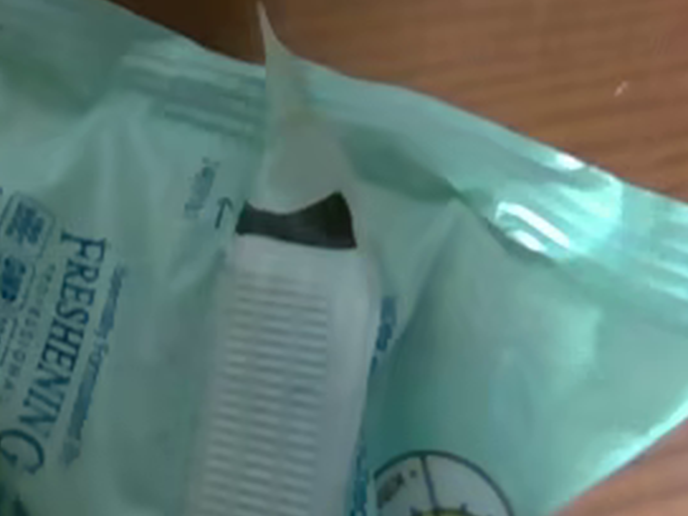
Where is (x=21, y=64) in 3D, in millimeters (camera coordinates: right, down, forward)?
(-40, -24, 96)

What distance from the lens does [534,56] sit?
14.5 centimetres

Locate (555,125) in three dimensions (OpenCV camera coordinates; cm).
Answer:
(3.5, -2.3, 15.0)

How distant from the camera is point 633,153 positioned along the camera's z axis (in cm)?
16.0

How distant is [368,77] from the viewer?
131mm

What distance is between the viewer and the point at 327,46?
12.7cm

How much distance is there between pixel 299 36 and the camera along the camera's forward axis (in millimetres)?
124

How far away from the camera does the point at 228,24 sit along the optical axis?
11.8cm

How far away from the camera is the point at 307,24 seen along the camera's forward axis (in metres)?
0.124

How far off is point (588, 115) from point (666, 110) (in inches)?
0.69

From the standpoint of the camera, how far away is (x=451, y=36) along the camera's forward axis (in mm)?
137

